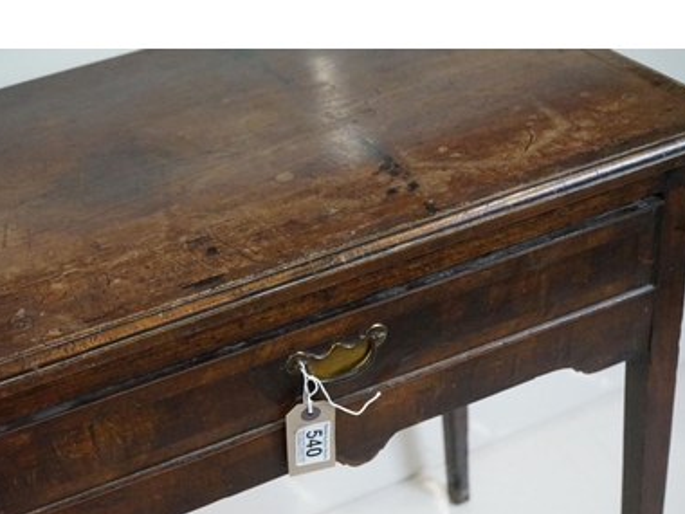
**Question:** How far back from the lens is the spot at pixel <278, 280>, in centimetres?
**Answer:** 123.0cm

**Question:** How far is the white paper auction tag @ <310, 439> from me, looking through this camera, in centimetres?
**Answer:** 135.4cm

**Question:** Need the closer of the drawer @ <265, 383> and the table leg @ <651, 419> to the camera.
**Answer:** the drawer

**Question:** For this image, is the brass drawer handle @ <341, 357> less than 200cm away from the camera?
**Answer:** yep

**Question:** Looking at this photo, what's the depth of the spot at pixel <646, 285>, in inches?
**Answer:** 55.9in

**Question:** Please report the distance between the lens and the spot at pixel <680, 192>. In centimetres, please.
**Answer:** 136.8cm

